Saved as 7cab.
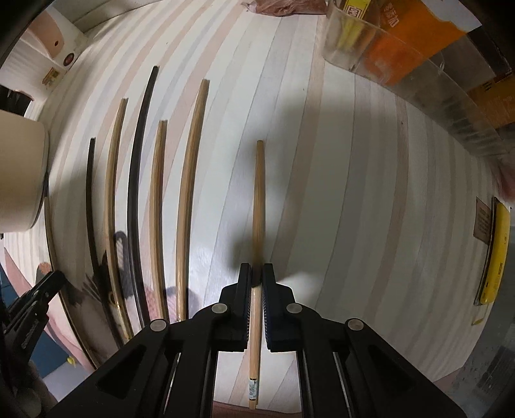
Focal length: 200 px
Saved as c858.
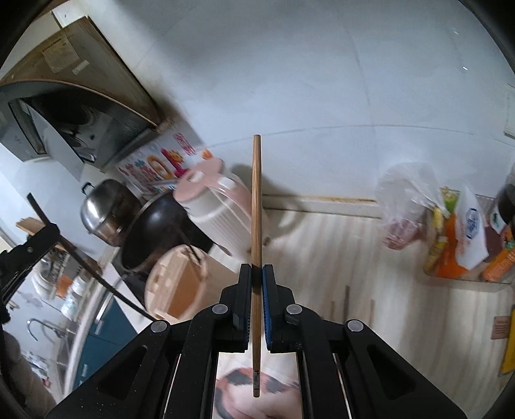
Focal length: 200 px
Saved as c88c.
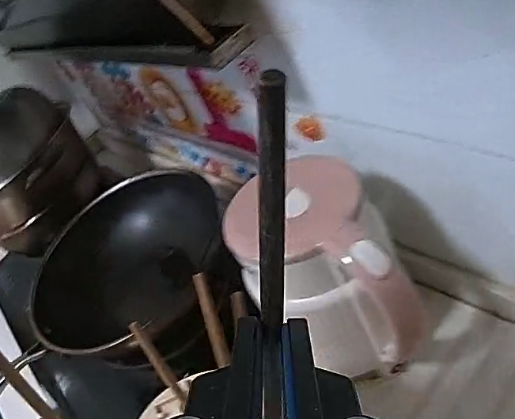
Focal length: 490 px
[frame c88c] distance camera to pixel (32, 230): 834mm
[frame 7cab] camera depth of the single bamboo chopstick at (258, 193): 130mm
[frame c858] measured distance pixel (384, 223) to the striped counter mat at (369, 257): 82mm
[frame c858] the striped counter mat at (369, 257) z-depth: 366mm
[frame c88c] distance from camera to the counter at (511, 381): 449mm
